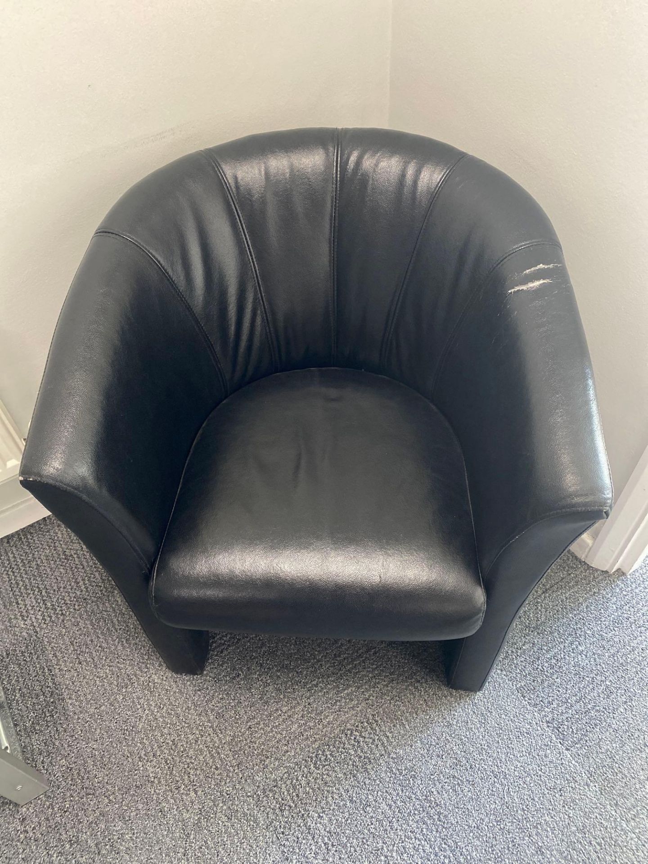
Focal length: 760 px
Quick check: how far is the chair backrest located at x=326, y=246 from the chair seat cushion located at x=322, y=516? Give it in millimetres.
401 mm
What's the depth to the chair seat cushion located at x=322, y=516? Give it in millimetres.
991 mm
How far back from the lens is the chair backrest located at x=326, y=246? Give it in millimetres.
1116 mm
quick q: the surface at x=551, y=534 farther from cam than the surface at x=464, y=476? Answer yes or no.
No
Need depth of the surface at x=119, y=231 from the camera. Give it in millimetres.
991 mm
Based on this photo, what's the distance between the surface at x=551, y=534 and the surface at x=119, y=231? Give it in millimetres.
659 mm
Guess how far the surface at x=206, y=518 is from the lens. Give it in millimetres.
996 mm
